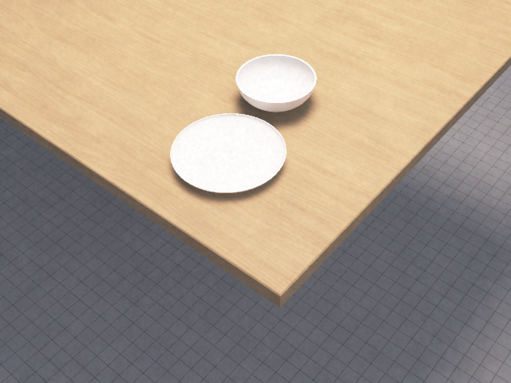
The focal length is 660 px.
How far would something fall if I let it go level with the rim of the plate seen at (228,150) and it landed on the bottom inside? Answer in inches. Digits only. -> 0.5
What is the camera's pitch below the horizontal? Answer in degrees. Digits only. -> 46
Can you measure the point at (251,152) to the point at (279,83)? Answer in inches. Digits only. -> 7.3
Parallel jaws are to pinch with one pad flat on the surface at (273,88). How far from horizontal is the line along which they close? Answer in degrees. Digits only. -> 89
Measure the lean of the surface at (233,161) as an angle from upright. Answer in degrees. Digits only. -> 90
